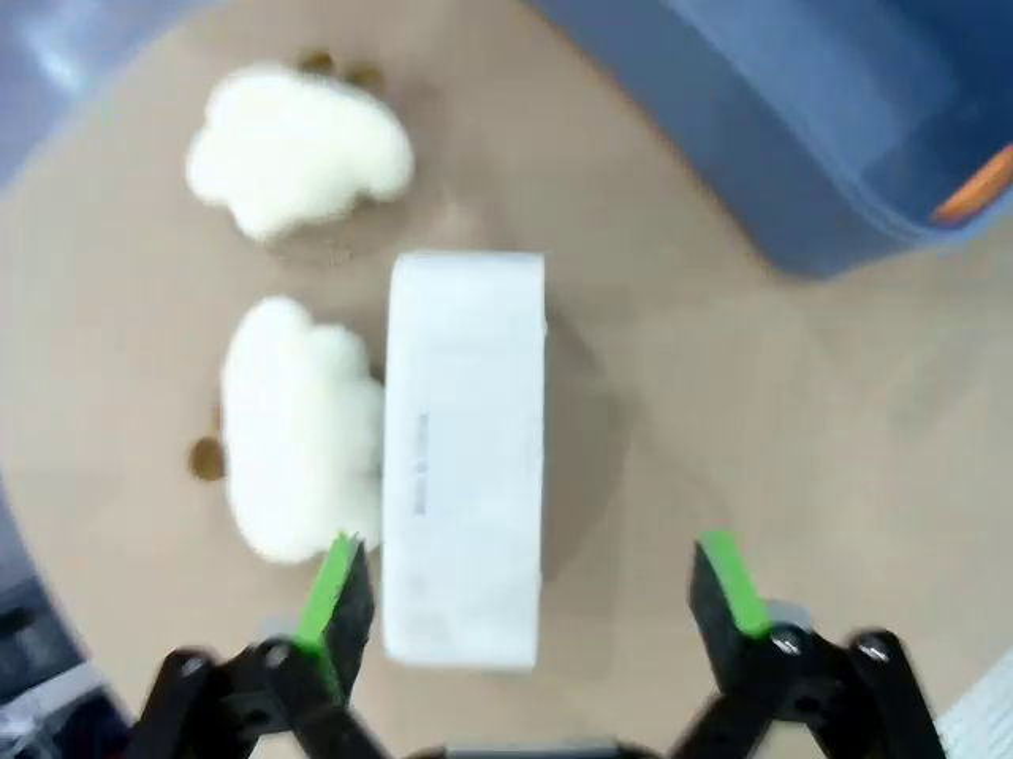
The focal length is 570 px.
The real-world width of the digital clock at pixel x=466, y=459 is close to 1.9 in.
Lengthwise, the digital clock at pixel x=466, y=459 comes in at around 5.0 in.
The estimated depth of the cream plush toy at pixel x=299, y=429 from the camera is 7.8 in.
